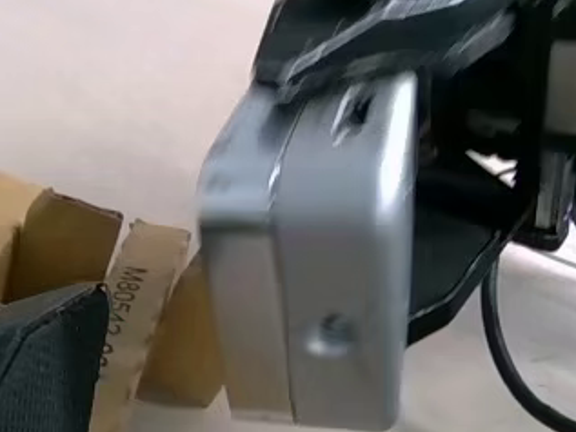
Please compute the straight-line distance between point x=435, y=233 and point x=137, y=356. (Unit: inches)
About 2.8 in, straight-line.
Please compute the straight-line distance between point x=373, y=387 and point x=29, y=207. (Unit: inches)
About 4.9 in, straight-line.
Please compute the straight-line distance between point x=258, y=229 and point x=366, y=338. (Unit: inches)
About 0.8 in, straight-line.
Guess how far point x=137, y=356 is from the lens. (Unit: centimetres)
About 16.2 cm.
